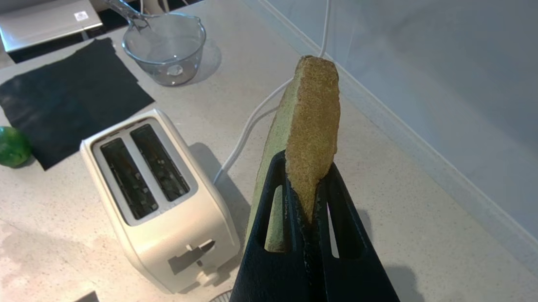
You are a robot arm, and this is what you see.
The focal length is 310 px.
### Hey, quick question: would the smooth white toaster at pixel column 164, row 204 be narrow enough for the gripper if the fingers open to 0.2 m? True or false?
true

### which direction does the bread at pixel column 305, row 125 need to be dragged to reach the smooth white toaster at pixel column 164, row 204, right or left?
left

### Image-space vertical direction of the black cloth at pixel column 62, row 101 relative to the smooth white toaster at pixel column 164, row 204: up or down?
up

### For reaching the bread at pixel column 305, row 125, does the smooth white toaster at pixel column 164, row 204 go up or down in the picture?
up

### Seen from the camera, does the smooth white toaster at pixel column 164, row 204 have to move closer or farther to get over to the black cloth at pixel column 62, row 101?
farther

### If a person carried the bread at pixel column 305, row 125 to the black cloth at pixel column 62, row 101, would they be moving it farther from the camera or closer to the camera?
farther

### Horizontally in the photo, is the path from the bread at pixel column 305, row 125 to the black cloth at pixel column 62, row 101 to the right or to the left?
left

